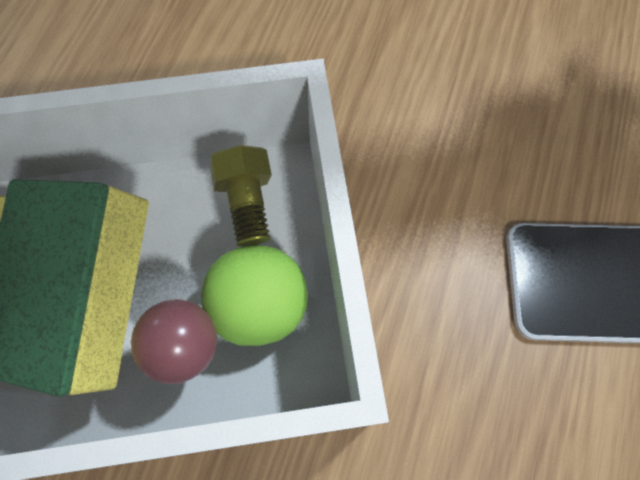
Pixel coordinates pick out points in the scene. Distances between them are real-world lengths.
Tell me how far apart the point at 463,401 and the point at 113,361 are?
19.8cm

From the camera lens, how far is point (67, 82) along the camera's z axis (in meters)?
0.378

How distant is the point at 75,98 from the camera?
0.935 ft

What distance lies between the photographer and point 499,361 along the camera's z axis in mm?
309

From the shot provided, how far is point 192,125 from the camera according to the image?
0.318 meters

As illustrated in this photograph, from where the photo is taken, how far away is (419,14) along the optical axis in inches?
15.70

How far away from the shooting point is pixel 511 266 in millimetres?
323

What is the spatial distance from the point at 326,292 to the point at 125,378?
0.131m

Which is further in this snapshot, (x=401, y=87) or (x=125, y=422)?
(x=401, y=87)

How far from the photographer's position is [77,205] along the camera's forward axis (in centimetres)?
24.4

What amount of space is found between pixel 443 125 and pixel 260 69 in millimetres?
144

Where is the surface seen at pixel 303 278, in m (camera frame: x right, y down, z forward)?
(-0.009, 0.022, 0.284)

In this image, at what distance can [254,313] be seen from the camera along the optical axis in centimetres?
26.1

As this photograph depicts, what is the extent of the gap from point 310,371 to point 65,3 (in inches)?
13.62

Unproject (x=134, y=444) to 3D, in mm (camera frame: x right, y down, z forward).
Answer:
(-82, 90, 224)

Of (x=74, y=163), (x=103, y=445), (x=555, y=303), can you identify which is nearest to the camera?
(x=103, y=445)

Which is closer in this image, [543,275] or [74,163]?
[543,275]
